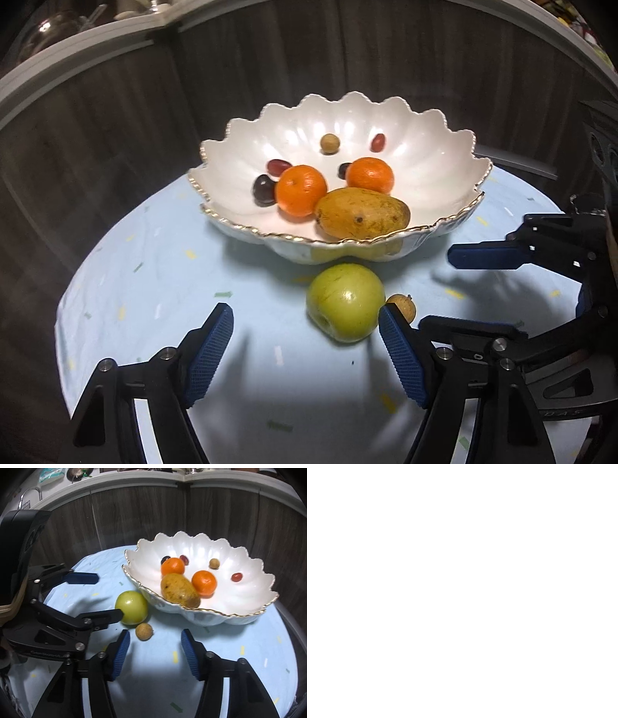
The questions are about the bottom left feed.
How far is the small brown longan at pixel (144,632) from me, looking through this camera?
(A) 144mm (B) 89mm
(A) 144mm
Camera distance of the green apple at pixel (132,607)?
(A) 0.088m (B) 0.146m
(B) 0.146m
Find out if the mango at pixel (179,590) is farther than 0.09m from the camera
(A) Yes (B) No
(A) Yes
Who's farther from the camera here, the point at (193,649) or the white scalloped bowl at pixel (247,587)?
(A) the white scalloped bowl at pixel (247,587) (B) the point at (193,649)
(A) the white scalloped bowl at pixel (247,587)
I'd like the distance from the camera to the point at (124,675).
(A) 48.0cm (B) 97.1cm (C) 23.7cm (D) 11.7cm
(D) 11.7cm
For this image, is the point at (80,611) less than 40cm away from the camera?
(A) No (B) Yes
(B) Yes
